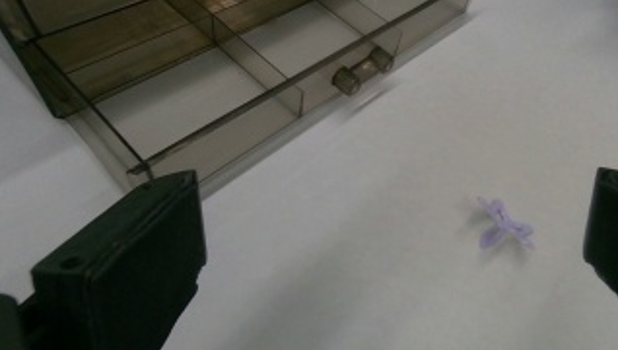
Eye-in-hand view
which farther the point at (234, 67) or the point at (55, 65) = point at (234, 67)
nearest to cam (the point at (240, 314)|the point at (605, 195)) = point at (605, 195)
the point at (502, 125) to the point at (65, 74) dist (centimeters) = 19.8
farther of the point at (65, 74) and the point at (222, 72) = point at (222, 72)
camera-to-point at (502, 125) distance (centimeters) = 20.9
distance between the point at (605, 195) and the point at (240, 314) (centimeters) = 11.7
distance the point at (234, 67) to the point at (222, 72) (centimeters) = 0.7
